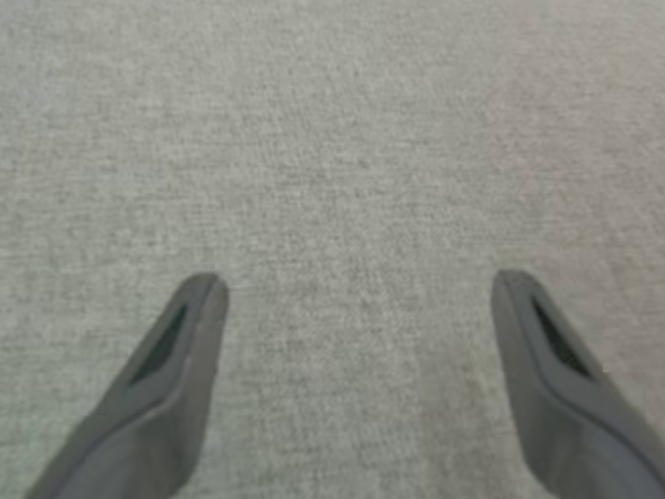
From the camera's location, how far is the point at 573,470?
76 mm

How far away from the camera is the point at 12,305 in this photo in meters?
0.114

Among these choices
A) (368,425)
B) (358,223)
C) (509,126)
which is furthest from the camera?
(509,126)

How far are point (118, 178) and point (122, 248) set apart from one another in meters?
0.020

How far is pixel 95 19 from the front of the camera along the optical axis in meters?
0.181

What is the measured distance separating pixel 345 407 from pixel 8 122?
0.099 metres

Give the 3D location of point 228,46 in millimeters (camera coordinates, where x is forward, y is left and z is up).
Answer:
(179, 29, 56)

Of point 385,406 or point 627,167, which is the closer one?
point 385,406

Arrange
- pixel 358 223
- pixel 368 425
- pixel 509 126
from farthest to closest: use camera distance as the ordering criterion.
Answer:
pixel 509 126 > pixel 358 223 > pixel 368 425

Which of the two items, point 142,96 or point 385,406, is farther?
point 142,96

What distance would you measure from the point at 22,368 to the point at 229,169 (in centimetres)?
5.8

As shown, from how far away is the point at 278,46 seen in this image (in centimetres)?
18.1

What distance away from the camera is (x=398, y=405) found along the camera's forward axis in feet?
0.364

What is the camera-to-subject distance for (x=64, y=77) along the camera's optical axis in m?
0.160

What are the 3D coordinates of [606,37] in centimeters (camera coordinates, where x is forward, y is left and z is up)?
(21.1, -8.9, 6.9)

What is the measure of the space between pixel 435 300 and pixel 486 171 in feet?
0.137

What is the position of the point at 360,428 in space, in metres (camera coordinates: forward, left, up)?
(0.108, -0.004, -0.028)

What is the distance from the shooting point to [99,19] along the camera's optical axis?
181 mm

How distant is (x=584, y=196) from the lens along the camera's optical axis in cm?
15.2

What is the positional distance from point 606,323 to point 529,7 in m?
0.137

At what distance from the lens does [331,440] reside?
106mm

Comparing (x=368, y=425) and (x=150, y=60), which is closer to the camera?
(x=368, y=425)
